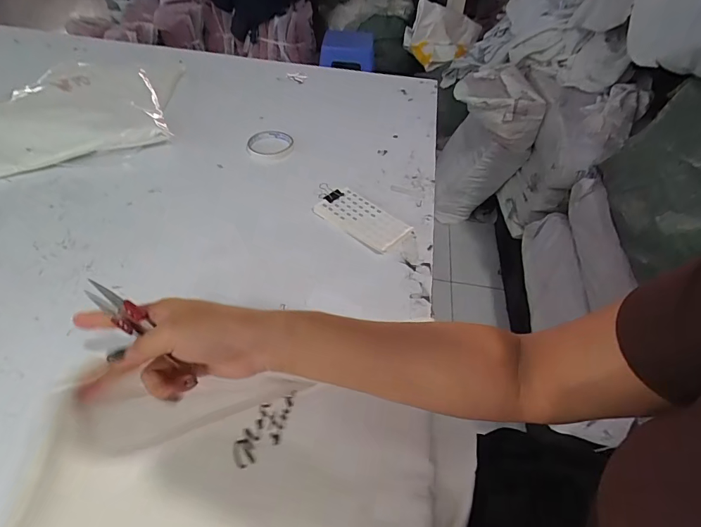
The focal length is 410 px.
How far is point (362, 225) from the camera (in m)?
0.62
